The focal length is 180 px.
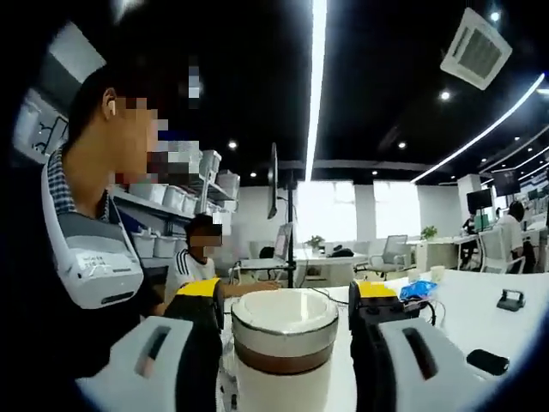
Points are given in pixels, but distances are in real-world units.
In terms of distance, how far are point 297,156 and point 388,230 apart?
3.116m

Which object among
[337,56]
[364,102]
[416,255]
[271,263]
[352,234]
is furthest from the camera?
[352,234]

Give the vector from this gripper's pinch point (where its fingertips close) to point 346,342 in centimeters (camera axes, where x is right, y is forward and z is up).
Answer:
(13.7, 18.3, -27.5)

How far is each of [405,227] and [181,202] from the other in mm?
5204

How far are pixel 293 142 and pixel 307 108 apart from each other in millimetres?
988

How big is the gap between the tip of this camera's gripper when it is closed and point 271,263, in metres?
0.950

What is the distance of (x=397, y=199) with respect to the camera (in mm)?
4461

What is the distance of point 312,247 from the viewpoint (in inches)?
118.67

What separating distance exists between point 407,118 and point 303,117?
6.204 ft

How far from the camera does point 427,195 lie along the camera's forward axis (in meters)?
4.172

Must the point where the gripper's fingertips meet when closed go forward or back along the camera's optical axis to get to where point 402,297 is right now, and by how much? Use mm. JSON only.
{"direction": "forward", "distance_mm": 350}

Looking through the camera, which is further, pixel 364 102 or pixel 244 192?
pixel 244 192

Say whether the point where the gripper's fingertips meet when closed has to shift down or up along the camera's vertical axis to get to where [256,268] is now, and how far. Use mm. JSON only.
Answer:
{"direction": "down", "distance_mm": 295}

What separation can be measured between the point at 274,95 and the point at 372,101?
151.9 centimetres

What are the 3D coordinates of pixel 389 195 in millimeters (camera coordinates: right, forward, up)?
(3059, 4532, 202)

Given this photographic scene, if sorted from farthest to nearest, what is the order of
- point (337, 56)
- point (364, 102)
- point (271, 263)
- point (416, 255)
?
point (416, 255) → point (364, 102) → point (337, 56) → point (271, 263)

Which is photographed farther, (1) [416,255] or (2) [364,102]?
(1) [416,255]

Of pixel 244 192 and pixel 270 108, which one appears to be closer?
pixel 270 108

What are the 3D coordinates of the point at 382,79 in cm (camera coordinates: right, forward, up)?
(135.6, 176.9, 167.8)

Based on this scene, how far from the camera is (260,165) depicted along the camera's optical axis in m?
4.379

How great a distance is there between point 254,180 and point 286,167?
1.190 m

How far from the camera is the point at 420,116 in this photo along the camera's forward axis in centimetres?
222.4

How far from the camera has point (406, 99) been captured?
197.5cm

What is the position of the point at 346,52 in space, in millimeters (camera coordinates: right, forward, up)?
(747, 1490, 1763)

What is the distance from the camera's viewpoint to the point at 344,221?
4546 mm

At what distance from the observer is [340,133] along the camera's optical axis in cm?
314.6

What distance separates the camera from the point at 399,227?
4232 millimetres
